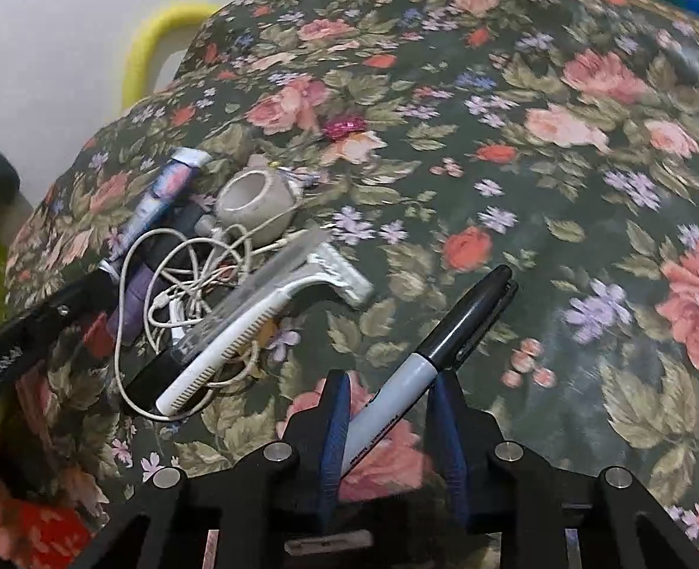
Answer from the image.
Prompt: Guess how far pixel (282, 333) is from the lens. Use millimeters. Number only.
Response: 154

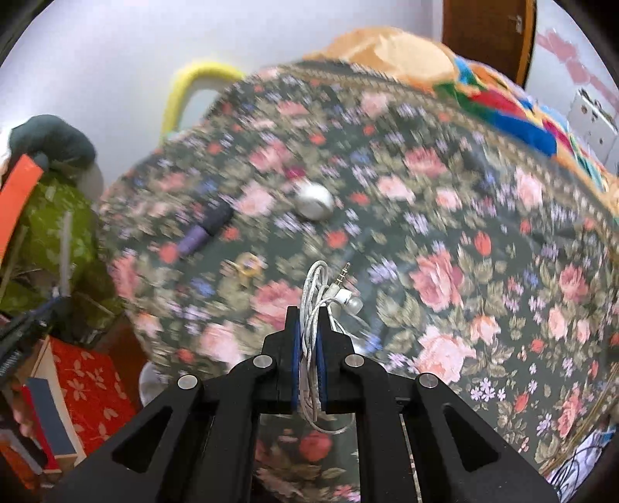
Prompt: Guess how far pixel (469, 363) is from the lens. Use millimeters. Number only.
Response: 160

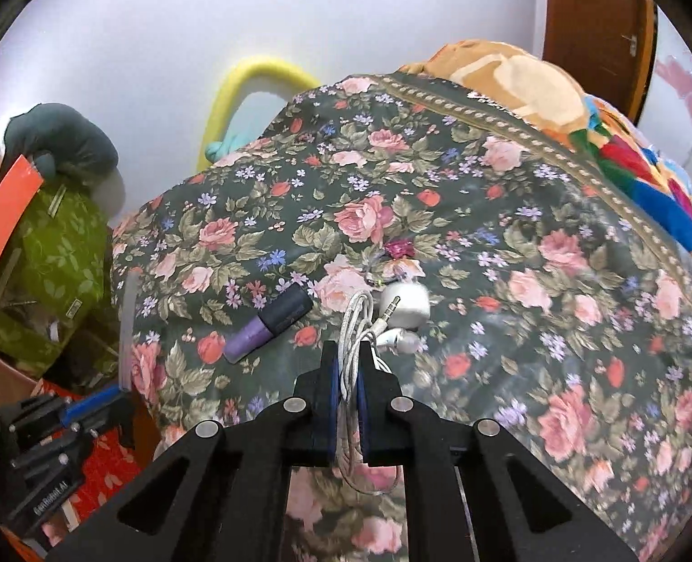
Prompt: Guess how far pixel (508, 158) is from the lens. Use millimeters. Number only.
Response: 273

